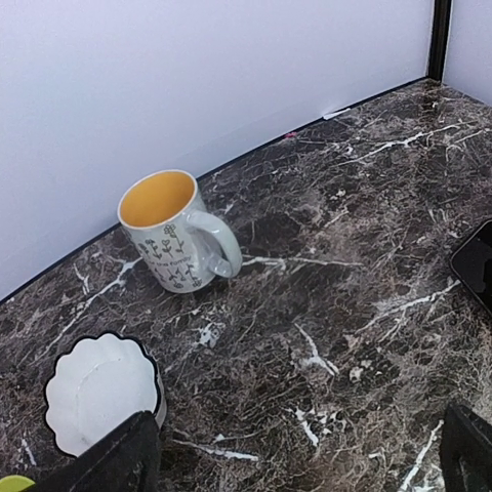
Want the small white dish @ (107, 379) closer to the image centre? Push it from which side, left or right?
Left.
If one sentence says the small white dish @ (107, 379) is not left of centre and another says the small white dish @ (107, 379) is not right of centre, which sentence is correct, the second or the first?
The second.
